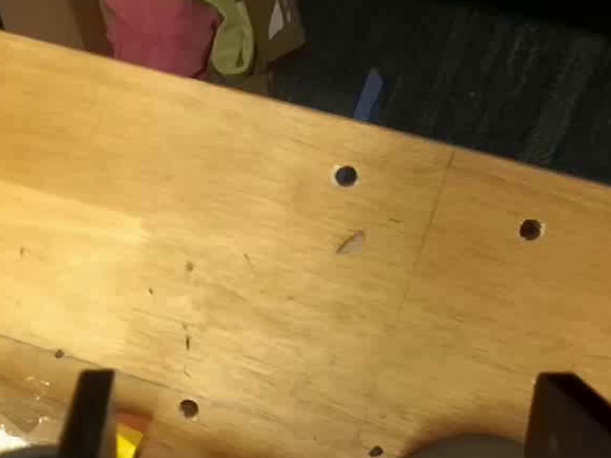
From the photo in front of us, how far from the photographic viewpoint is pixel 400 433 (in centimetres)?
36.5

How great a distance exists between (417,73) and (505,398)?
0.95m

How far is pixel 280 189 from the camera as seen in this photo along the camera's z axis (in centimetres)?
35.1

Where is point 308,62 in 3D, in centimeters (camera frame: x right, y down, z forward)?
(0.0, -25.9, 125.4)

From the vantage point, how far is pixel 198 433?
1.212ft

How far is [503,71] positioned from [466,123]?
8.9 centimetres

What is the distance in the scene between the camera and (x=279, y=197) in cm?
35.2

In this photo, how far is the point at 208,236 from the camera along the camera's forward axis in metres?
0.36

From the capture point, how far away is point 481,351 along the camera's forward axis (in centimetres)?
35.8

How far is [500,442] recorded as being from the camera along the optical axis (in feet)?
1.17

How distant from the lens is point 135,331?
1.192 feet

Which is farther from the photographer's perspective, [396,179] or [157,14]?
[157,14]

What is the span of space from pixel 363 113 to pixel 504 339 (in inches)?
36.87

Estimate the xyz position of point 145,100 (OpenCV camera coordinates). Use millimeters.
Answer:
(-72, -58, 348)

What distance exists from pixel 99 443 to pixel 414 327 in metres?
0.25

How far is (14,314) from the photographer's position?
36.5 centimetres

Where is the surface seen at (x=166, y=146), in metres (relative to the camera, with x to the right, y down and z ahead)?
(-0.063, -0.037, 0.351)

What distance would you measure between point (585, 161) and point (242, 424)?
1.02m

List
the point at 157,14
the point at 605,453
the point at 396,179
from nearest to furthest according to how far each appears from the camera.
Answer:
the point at 605,453 → the point at 396,179 → the point at 157,14

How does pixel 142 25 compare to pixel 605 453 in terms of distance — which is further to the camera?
pixel 142 25

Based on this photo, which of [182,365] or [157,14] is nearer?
[182,365]

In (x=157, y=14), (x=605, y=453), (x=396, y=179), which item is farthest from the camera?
(x=157, y=14)

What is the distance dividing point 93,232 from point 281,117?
0.10m
